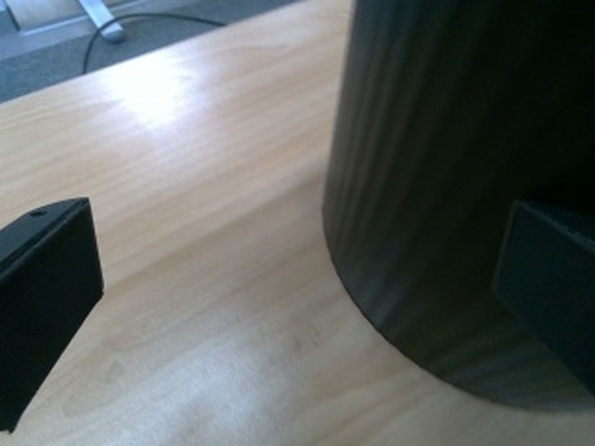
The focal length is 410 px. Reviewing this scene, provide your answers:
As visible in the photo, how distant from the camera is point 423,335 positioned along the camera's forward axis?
175 millimetres

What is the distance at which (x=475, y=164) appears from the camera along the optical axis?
100 millimetres

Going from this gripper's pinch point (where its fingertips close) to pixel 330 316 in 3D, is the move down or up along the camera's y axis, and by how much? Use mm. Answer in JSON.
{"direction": "down", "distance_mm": 51}

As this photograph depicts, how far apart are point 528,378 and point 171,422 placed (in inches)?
5.56

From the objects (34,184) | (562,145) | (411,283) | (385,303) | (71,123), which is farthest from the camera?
(71,123)

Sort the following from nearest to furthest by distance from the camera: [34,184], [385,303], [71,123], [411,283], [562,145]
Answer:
1. [562,145]
2. [411,283]
3. [385,303]
4. [34,184]
5. [71,123]

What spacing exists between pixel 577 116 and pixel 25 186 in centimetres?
25.6

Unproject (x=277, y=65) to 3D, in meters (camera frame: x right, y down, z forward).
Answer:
(-0.015, -0.119, 0.305)

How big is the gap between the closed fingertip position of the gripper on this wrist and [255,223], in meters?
0.120

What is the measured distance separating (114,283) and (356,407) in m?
0.130

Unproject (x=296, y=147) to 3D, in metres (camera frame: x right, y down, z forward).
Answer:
(-0.001, -0.049, 0.261)

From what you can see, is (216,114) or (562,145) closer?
(562,145)

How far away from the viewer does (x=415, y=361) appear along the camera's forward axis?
191 millimetres

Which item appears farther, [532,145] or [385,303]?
[385,303]

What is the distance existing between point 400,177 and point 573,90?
5.7 cm

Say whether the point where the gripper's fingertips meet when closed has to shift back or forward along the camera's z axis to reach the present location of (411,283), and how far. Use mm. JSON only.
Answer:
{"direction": "forward", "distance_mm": 53}

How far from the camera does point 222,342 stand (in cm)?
18.8

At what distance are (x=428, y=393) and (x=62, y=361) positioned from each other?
16.6 cm

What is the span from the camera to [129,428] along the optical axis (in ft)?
0.539

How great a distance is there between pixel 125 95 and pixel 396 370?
0.243m

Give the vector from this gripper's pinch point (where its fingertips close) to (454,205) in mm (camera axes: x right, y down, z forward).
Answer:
(44, 0, 5)

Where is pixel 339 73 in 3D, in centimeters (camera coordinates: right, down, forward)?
(3.1, -11.3, 30.7)

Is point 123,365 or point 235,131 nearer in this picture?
point 123,365

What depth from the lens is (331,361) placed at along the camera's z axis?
0.188 metres

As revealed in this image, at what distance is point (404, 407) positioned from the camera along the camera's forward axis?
7.12 inches

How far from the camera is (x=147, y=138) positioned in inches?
9.96

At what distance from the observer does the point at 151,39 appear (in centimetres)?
131.9
